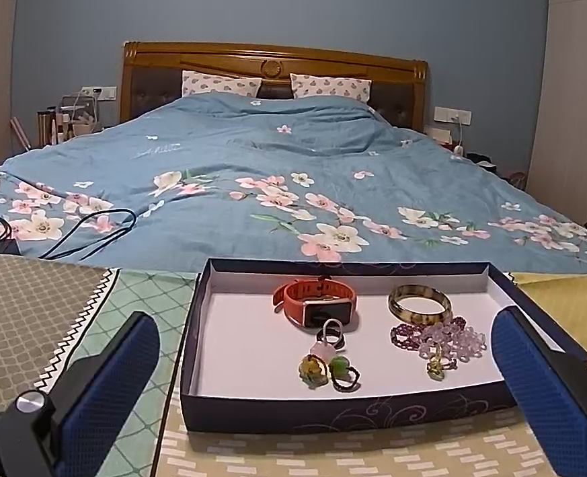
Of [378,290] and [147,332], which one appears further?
[378,290]

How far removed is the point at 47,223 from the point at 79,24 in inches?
81.75

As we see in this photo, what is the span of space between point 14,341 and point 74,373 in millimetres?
271

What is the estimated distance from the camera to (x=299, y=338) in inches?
13.08

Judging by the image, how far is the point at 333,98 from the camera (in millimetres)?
2011

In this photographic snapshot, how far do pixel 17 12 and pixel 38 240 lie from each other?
8.169ft

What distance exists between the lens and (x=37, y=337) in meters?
0.28

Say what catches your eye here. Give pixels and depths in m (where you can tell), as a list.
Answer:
- shallow navy box [347,413]: 0.233 m
- bangle [419,304]
- orange watch [315,302]

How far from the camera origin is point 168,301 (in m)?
0.37

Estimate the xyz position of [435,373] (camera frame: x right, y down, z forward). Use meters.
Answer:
(0.106, 0.105, 0.293)

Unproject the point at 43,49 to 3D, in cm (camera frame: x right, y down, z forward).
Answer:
(-168.3, -117.9, 215.6)

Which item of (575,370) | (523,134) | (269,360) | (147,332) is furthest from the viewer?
(523,134)

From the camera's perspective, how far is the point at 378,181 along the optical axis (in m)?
1.19

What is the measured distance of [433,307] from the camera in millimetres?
386

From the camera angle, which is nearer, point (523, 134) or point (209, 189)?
point (209, 189)

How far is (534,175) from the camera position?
2425mm

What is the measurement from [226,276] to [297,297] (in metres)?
0.07

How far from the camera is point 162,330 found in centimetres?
32.4
